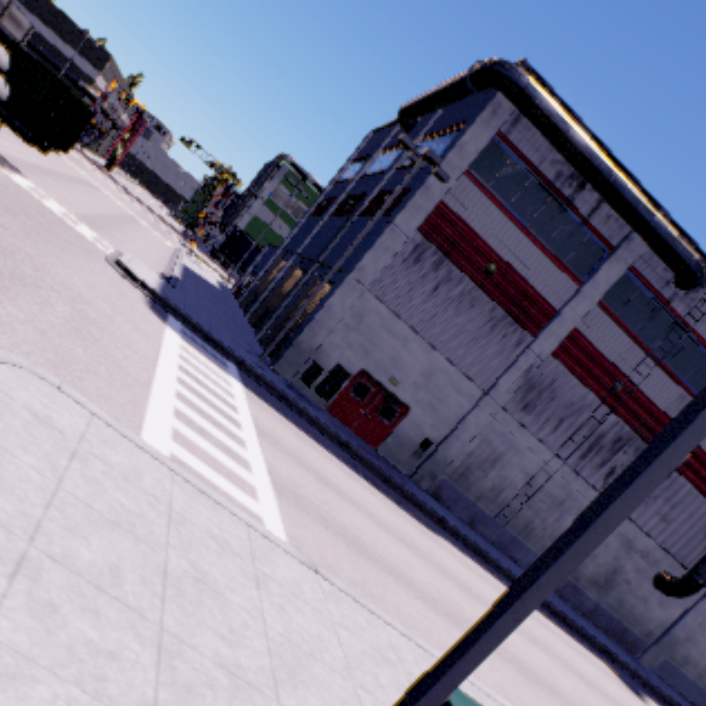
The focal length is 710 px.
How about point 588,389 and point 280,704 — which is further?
point 588,389

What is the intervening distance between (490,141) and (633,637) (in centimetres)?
2475

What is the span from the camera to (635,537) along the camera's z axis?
35073 millimetres

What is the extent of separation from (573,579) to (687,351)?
11551 mm

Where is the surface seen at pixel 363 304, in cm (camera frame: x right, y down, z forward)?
(25, -178, 3018)

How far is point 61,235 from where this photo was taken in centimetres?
2127

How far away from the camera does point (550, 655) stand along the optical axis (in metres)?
20.0

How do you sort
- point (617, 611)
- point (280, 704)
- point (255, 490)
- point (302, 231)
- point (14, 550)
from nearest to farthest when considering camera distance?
point (14, 550) < point (280, 704) < point (255, 490) < point (617, 611) < point (302, 231)

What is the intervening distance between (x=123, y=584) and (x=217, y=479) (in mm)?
5636

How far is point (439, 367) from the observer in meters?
31.4

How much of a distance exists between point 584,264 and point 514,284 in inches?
120

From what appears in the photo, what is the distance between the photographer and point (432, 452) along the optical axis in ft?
105

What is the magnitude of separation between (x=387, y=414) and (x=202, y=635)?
25.8 meters

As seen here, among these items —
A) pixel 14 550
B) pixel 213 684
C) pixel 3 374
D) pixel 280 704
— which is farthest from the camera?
pixel 3 374

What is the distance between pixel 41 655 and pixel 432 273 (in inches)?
1080

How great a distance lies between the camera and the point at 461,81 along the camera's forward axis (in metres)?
31.2

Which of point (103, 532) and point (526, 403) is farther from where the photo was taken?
point (526, 403)

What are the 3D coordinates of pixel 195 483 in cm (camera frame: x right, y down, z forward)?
(-211, 176, 916)

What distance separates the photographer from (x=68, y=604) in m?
4.73

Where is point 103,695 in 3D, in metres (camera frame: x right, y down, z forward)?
(-1.59, 2.19, 4.16)

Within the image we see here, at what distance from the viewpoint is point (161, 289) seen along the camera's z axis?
25.5 m

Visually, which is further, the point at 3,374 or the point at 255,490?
the point at 255,490

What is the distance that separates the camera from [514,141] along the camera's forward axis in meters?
30.4
